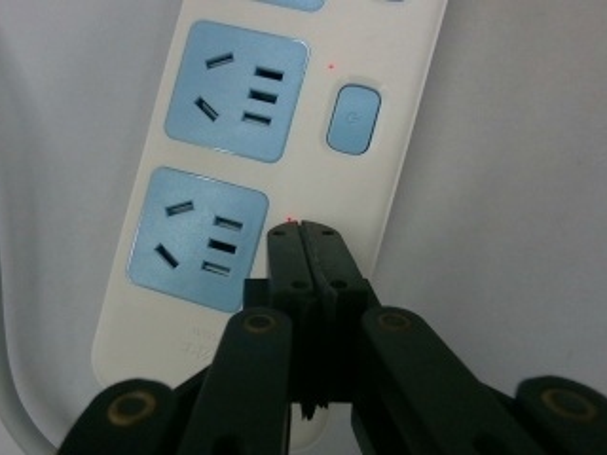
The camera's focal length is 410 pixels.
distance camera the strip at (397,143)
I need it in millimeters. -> Close to 112 millimeters.
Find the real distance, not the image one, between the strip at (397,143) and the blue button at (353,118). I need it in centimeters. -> 1.4 centimeters
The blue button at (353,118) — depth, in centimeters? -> It's 11.2 centimeters away.
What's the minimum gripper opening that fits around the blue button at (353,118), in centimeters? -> That'd be about 1.2 centimeters.
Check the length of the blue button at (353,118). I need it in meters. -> Somewhere around 0.018 meters.
